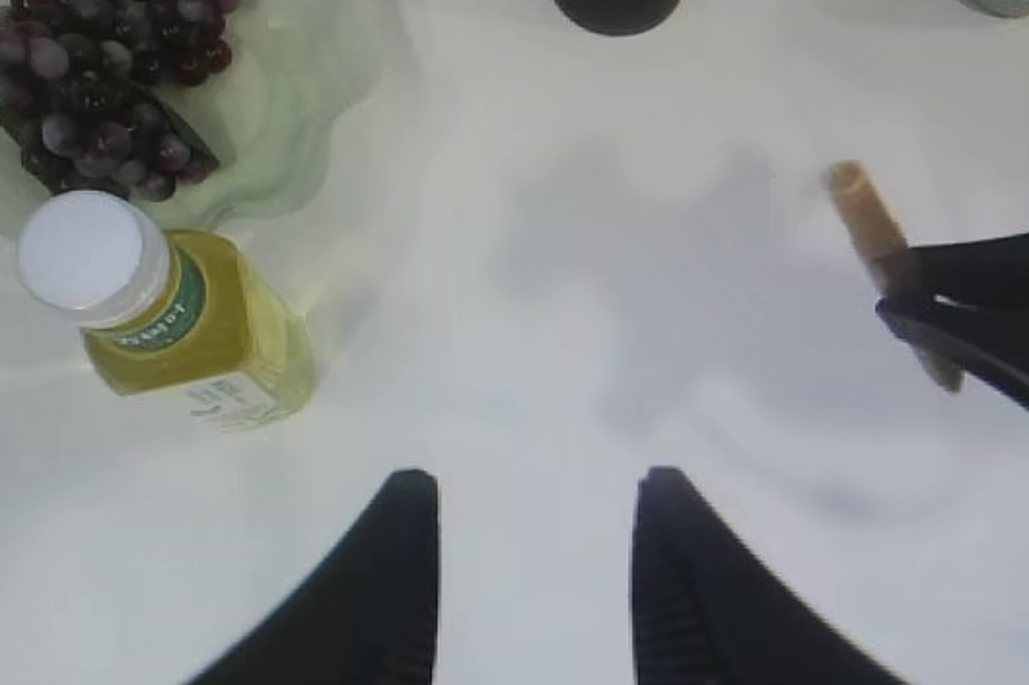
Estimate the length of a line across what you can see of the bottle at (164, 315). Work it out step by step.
Real size ~ 6.4 cm
Edge pixels: (135, 393), (196, 231)
Size in the image = sqrt((196 - 135)**2 + (393 - 231)**2) = 173 px
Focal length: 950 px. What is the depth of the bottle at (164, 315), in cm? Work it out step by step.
Distance from the camera = focal length * real size / size in the image = 950 * 6.4 / 173 = 35.1 cm
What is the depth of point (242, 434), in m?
0.478
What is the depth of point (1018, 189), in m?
0.520
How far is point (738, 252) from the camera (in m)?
0.507
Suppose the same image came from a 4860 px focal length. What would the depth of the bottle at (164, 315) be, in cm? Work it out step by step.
Distance from the camera = focal length * real size / size in the image = 4860 * 6.4 / 173 = 179.8 cm
